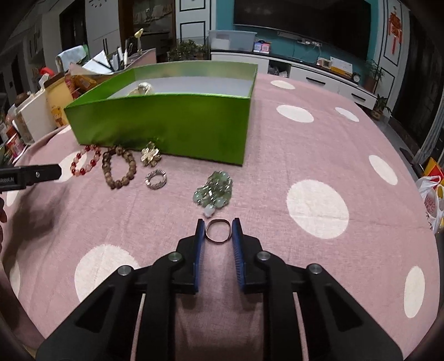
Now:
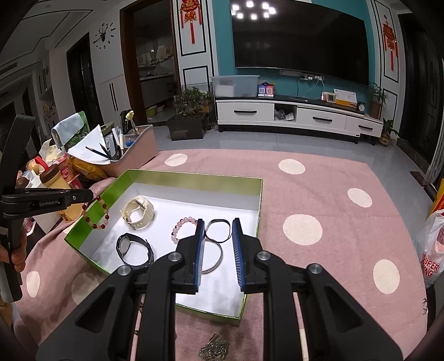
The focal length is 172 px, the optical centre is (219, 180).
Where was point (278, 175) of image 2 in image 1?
[270, 85]
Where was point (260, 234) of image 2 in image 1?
[256, 109]
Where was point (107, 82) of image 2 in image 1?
[100, 38]
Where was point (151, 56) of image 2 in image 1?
[146, 14]
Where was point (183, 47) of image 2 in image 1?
[182, 3]
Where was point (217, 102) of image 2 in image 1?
[212, 54]
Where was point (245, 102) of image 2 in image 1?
[240, 56]
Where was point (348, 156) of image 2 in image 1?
hidden
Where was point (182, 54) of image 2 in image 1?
[181, 10]
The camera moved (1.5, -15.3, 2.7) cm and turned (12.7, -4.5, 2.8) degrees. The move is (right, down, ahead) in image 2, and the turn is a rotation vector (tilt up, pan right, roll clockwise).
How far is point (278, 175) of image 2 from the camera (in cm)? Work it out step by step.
Same point in image 1: (270, 85)
Lens distortion: too large to triangulate
Depth: about 39.7 cm
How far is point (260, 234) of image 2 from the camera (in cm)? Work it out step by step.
Same point in image 1: (256, 109)
Lens distortion: too large to triangulate
Depth: about 26.7 cm
